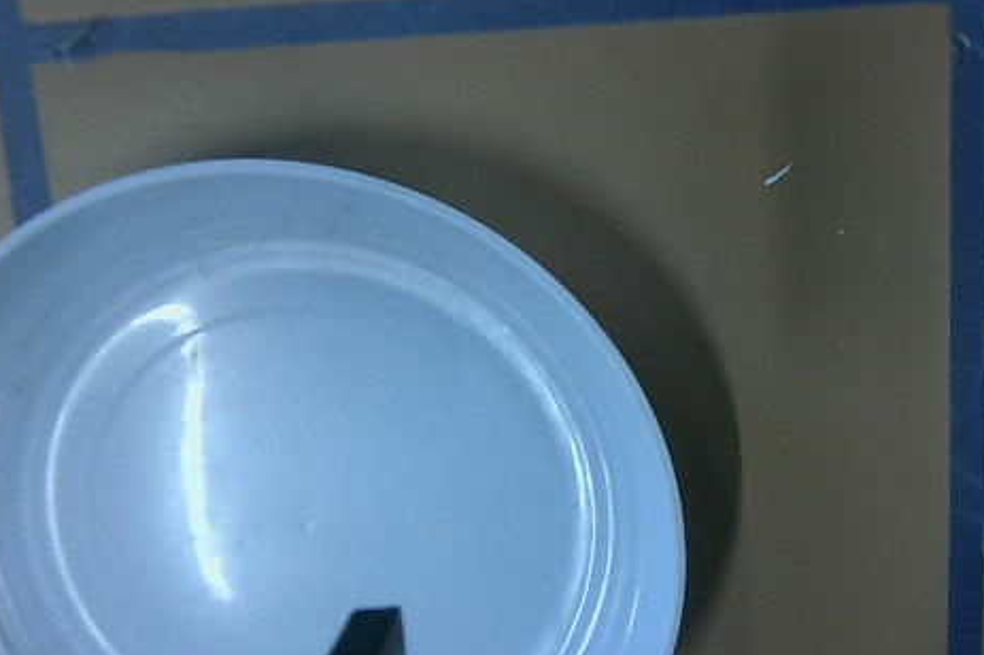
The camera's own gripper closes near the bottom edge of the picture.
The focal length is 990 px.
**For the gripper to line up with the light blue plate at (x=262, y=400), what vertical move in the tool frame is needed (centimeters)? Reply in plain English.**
Target offset 1.2 cm up.

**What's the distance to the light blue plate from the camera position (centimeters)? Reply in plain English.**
25.8 cm from the camera.

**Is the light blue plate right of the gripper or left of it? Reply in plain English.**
Left, that's it.

